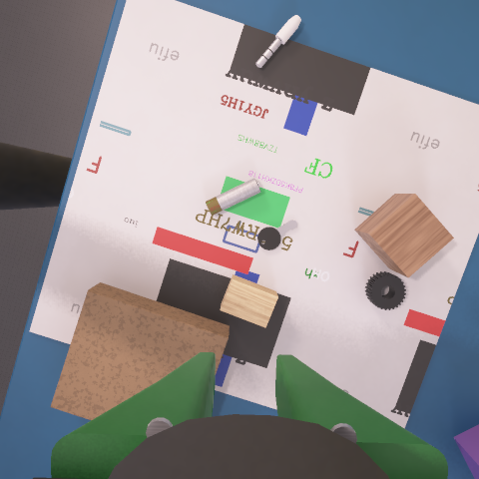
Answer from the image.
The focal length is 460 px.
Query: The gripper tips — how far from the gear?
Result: 0.302m
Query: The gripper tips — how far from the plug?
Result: 0.337m
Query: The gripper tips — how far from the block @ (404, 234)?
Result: 0.267m
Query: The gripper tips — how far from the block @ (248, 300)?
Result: 0.255m
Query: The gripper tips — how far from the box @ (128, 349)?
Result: 0.270m
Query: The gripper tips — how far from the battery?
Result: 0.270m
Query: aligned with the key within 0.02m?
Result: no
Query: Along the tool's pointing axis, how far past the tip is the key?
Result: 0.276m
